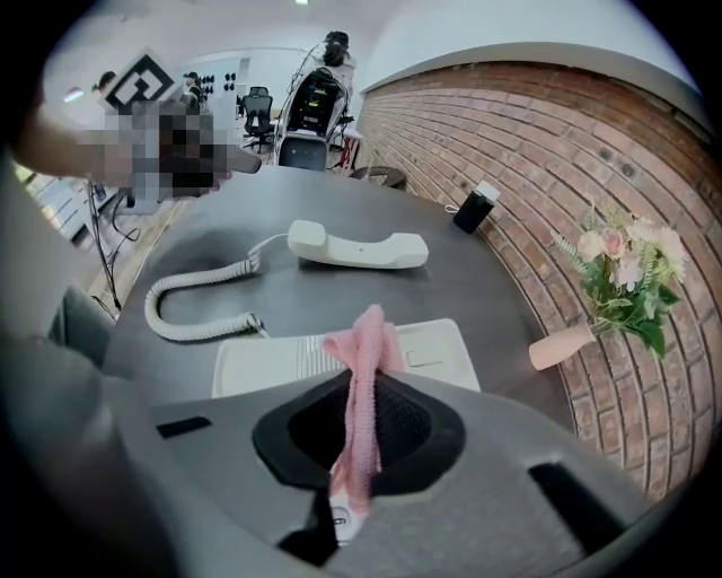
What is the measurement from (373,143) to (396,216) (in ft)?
6.581

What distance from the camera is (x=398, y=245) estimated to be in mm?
240

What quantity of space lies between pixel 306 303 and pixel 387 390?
0.137m

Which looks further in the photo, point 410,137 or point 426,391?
point 410,137

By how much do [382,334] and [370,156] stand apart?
7.538 ft

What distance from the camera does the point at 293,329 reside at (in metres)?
0.168

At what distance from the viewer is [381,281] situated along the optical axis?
24.5 centimetres

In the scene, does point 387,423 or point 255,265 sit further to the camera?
point 255,265

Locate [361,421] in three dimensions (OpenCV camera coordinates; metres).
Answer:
(0.000, 0.081, 0.084)

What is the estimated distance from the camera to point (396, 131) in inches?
46.15

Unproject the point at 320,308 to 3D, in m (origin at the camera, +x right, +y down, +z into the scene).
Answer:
(-0.047, 0.030, 0.191)

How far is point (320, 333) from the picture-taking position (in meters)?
0.174

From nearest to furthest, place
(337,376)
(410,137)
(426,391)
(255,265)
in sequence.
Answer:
(426,391) < (337,376) < (255,265) < (410,137)

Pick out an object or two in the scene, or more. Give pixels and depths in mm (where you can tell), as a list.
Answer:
- pink cloth [364, 384]: 95 mm
- coiled cord [203, 331]

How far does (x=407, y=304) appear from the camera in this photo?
0.233m

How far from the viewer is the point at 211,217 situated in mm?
226

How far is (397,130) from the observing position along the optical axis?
1.155 metres

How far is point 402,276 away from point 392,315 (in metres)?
0.077
